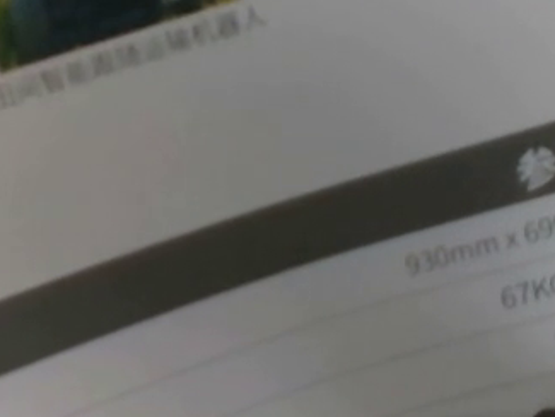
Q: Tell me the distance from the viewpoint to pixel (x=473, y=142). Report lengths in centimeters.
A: 10.6
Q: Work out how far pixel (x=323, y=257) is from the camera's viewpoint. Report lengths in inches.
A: 4.1
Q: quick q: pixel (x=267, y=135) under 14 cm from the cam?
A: yes
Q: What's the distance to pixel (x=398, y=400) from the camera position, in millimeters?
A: 107
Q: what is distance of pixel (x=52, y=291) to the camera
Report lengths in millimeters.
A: 97
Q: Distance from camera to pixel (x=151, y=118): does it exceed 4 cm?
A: yes
